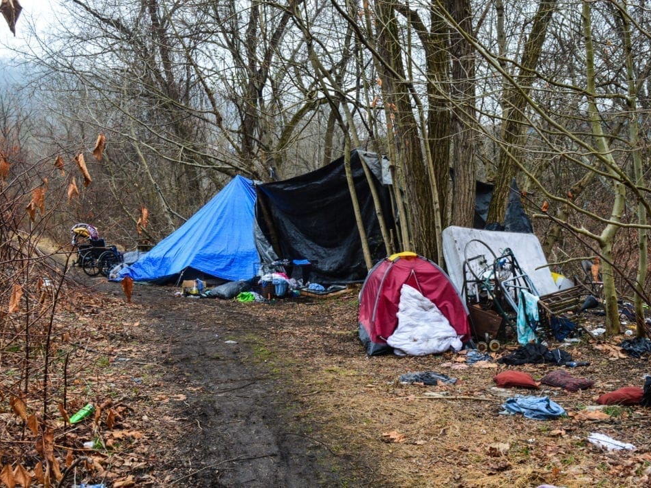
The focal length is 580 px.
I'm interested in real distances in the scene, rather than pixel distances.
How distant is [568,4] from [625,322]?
4.57 m

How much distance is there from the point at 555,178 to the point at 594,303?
5.72m

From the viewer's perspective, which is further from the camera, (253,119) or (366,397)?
(253,119)

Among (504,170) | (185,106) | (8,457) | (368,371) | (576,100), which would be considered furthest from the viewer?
(185,106)

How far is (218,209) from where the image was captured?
12891 millimetres

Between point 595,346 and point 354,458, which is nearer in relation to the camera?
point 354,458

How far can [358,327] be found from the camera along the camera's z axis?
325 inches

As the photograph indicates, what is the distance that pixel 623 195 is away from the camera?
6545 mm

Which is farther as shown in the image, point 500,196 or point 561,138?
point 500,196

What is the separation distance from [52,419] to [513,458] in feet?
10.3

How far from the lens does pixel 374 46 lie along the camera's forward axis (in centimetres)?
885

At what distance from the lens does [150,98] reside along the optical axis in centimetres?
1376

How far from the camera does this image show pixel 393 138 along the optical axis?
8.89m

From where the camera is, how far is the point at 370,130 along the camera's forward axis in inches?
407

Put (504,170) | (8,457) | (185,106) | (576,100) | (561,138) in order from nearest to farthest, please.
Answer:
(8,457) → (576,100) → (561,138) → (504,170) → (185,106)

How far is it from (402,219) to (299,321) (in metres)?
2.25

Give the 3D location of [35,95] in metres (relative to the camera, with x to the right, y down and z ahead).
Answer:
(-8.35, -4.28, 16.73)

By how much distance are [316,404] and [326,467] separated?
1.25 metres

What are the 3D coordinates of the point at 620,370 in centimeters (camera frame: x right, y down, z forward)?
(293, 126, 582)

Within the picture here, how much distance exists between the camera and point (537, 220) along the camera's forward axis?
47.5 ft

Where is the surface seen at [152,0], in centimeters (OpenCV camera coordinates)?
(-390, -549, 1311)

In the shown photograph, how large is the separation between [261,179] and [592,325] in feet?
27.9

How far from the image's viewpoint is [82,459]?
3.22 meters
